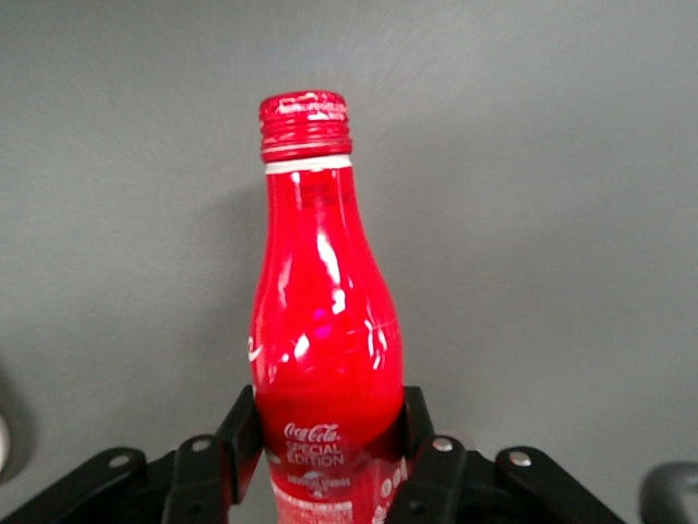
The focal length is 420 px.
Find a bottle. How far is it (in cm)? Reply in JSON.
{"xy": [325, 343], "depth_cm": 12.3}
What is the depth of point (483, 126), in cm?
23.2
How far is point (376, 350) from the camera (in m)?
0.129
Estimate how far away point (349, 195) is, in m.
0.130
